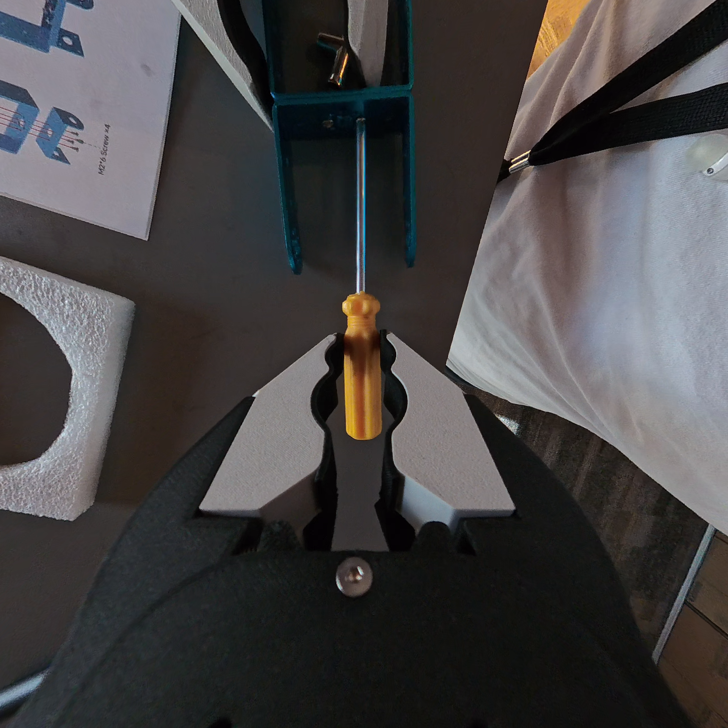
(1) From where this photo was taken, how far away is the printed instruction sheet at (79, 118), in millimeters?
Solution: 137 mm
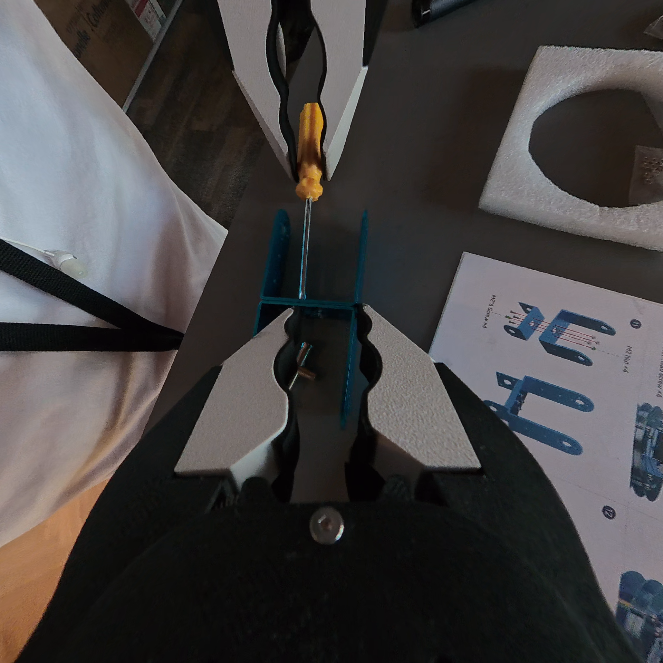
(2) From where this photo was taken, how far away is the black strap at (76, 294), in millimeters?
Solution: 175 mm
